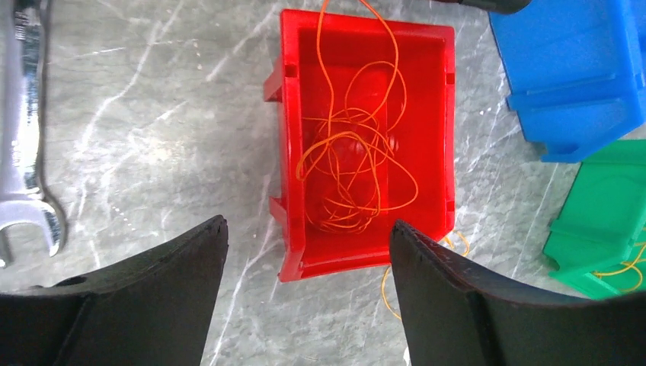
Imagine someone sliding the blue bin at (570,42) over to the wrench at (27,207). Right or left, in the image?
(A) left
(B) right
(A) left
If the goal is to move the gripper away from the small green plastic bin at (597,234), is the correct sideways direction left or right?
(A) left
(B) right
(A) left
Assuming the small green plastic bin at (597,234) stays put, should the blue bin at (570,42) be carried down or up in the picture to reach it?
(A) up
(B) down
(B) down
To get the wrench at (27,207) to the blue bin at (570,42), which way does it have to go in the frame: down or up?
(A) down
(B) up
(B) up
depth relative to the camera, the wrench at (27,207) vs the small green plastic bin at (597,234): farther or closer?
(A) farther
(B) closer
(B) closer
